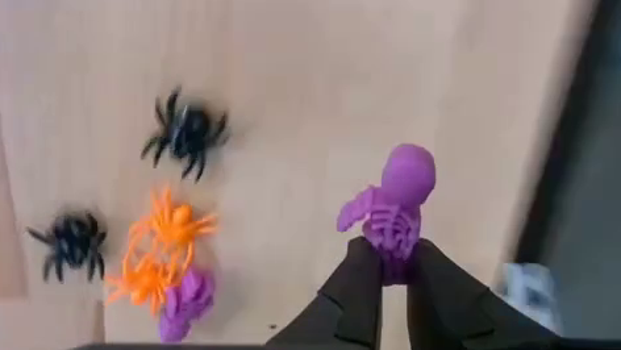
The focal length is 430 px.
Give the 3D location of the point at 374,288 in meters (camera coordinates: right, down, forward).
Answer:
(0.012, 0.021, 0.076)

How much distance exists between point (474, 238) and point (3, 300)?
20.9 cm

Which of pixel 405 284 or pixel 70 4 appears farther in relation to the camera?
pixel 70 4

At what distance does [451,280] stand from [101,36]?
0.482 ft

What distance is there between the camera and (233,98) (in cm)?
17.1

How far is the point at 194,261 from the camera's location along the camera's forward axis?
18.8cm

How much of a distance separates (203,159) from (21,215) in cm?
7.2

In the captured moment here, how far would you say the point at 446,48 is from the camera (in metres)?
0.176

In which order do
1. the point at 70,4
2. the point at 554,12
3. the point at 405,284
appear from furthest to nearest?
the point at 554,12 > the point at 70,4 > the point at 405,284

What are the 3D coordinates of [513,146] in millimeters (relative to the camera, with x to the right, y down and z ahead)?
(96, -13, 193)

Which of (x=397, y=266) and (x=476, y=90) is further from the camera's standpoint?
(x=476, y=90)

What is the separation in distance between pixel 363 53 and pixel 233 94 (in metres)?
0.054

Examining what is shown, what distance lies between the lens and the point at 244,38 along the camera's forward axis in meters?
0.165

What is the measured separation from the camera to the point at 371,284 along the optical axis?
0.251 ft

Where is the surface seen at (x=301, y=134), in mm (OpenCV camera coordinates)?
(-3, -17, 179)

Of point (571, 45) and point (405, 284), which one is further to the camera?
point (571, 45)

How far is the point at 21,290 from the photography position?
18.4 cm

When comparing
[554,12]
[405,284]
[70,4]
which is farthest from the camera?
[554,12]

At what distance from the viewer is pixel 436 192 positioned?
0.195 meters

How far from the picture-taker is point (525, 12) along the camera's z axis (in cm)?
17.5

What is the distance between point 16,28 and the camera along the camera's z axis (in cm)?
15.6

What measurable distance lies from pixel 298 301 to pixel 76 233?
0.098 m

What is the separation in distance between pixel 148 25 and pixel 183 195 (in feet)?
0.214
